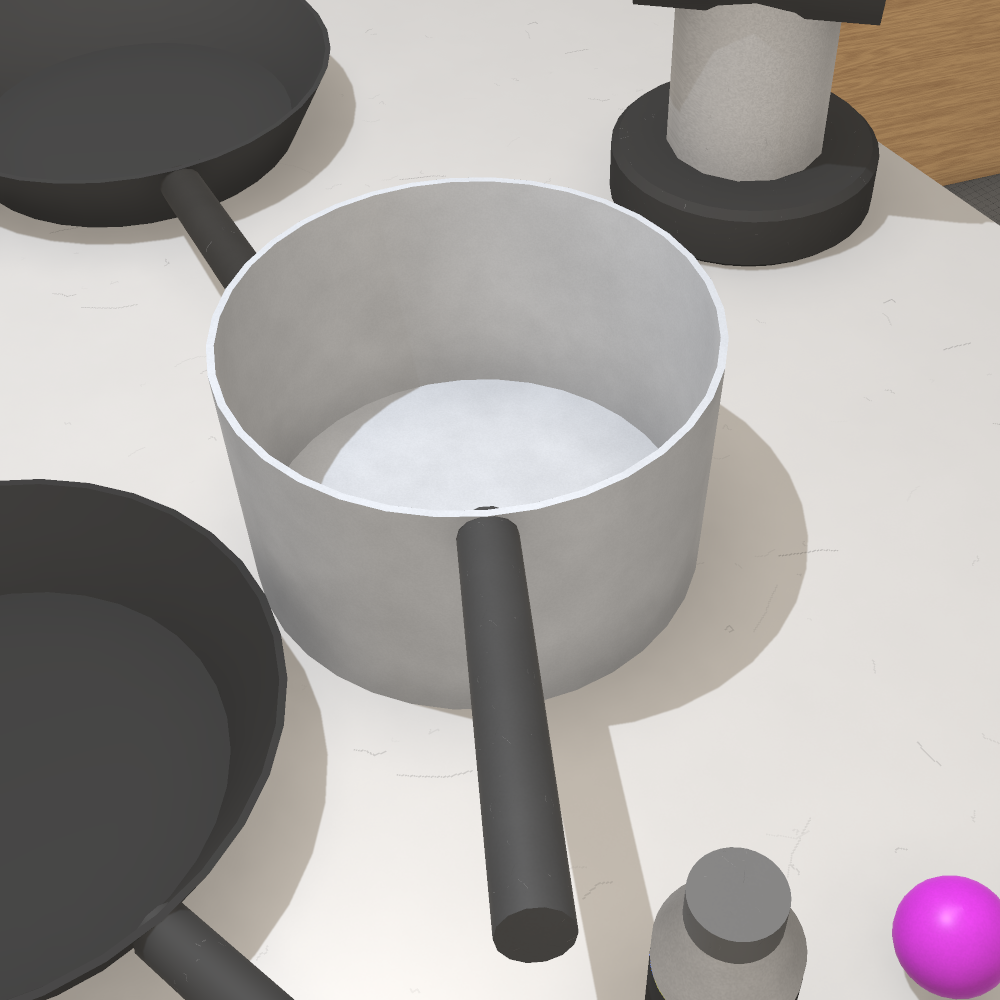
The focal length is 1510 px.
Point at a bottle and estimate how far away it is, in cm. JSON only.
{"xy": [728, 933], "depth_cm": 42.1}
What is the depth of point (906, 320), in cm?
75.3
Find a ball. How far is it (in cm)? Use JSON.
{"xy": [949, 936], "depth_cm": 48.5}
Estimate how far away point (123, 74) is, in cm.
92.5
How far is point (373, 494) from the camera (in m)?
0.673
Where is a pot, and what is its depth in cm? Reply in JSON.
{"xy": [472, 409], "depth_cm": 71.0}
